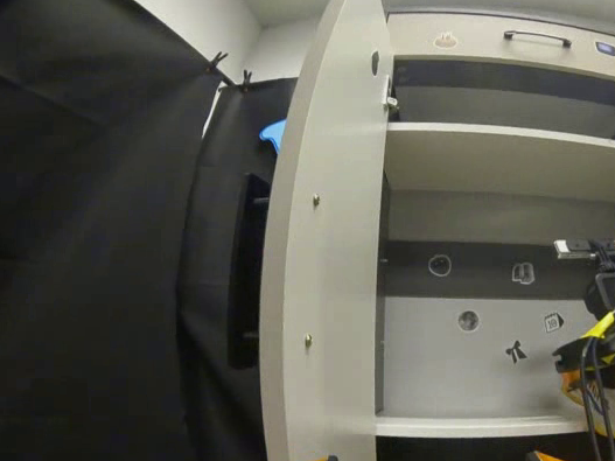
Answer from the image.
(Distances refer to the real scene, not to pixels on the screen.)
Euclidean distance the spot at pixel x=211, y=270 to the spot at pixel x=161, y=161 ... 338 millimetres
nearest to cam (the spot at pixel x=236, y=355|the spot at pixel x=441, y=37) ... The spot at pixel x=236, y=355
distance from camera to the spot at pixel x=406, y=357 ... 629 millimetres
